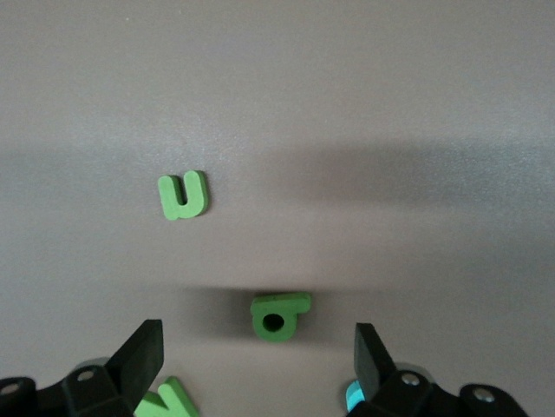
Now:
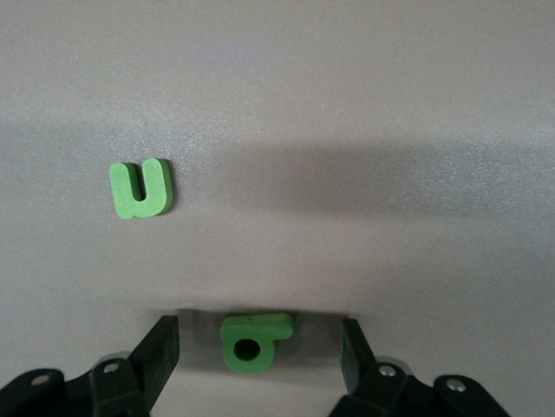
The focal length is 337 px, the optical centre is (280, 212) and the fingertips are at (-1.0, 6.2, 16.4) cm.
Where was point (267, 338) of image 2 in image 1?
[290, 313]
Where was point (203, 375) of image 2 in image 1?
[238, 344]
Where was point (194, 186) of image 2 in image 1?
[225, 191]
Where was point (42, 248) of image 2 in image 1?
[105, 247]
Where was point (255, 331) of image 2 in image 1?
[279, 307]
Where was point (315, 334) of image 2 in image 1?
[329, 307]
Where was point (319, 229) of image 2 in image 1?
[328, 222]
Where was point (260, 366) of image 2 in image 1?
[284, 335]
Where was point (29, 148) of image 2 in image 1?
[93, 168]
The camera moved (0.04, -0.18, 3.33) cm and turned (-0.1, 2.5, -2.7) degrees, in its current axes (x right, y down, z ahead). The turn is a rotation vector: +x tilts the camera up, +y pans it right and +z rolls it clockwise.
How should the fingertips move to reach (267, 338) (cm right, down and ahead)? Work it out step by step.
In image 1: (290, 313)
Lens distortion: small
Corrected for the turn = (290, 313) rotated by (0.1, -2.5, 2.7) degrees = (271, 312)
Shift in y = 312 - 338 = -26 px
Pixels from centre = 312 - 212 = 100 px
Depth = (focal length * move down - pixels from centre * move ahead) / shift = (337 * (-0.18) - 100 * 3.33) / (-26) = (-60.66 - 333) / (-26) = -393.66 / (-26) = 15.1 cm
Right of the camera = (x - centre x) * depth / focal length = (267 - 280) * 15.1 / 337 = -0.6 cm
Down from the camera = (y - centre y) * depth / focal length = (338 - 212) * 15.1 / 337 = 5.6 cm
Offset = (right, down, depth) - fingertips = (-0.6, 5.6, 15.1) - (-1.0, 6.2, 16.4) = (0.4, -0.6, -1.3) cm
Between the fingers? yes
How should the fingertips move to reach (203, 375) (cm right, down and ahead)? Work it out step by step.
In image 1: (238, 344)
Lens distortion: small
Corrected for the turn = (238, 344) rotated by (0.1, -2.5, 2.7) degrees = (217, 342)
Shift in y = 342 - 375 = -33 px
Pixels from centre = 342 - 212 = 130 px
Depth = (focal length * move down - pixels from centre * move ahead) / shift = (337 * (-0.18) - 130 * 3.33) / (-33) = (-60.66 - 432.9) / (-33) = -493.56 / (-33) = 15.0 cm
Right of the camera = (x - centre x) * depth / focal length = (203 - 280) * 15.0 / 337 = -3.4 cm
Down from the camera = (y - centre y) * depth / focal length = (375 - 212) * 15.0 / 337 = 7.3 cm
Offset = (right, down, depth) - fingertips = (-3.4, 7.3, 15.0) - (-1.0, 6.2, 16.4) = (-2.4, 1.1, -1.4) cm
Between the fingers? maybe
